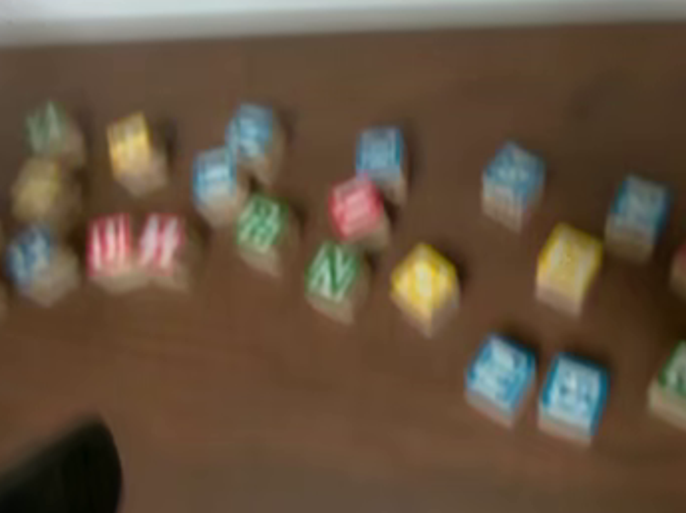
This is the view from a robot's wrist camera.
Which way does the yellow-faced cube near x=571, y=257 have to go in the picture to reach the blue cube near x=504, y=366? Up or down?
Down

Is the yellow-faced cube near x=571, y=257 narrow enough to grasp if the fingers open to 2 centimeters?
Nope

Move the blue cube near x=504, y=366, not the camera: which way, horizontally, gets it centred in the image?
Left

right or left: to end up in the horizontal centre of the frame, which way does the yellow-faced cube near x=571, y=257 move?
Left

